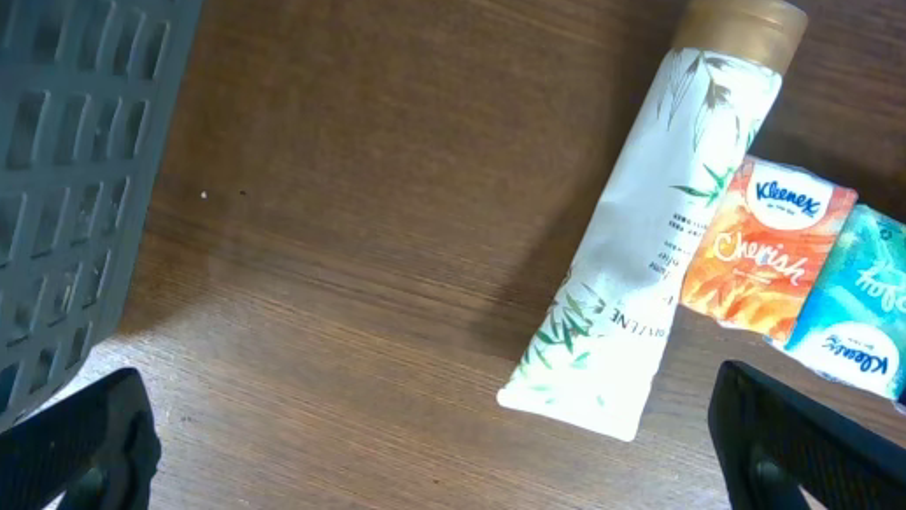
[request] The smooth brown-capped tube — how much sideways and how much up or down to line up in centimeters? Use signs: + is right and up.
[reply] 12.6, 3.4
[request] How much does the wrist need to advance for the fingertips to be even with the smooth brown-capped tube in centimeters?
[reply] 16.8
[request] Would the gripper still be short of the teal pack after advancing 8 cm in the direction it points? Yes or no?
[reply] yes
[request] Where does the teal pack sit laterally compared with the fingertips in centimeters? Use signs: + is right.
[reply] 20.0
